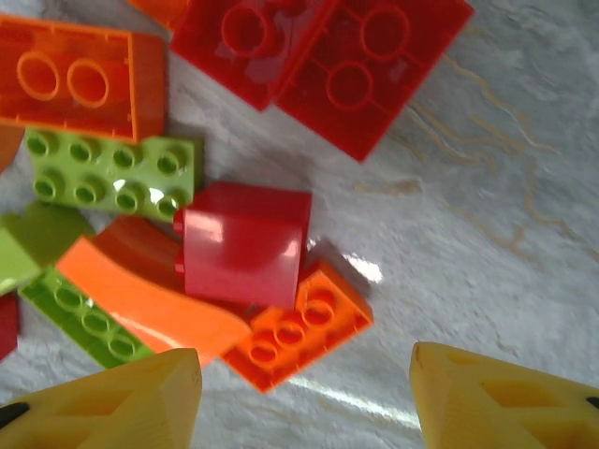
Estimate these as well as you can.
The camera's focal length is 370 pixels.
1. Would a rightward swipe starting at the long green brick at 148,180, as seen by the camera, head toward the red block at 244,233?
yes
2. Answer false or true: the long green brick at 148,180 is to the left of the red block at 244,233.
true
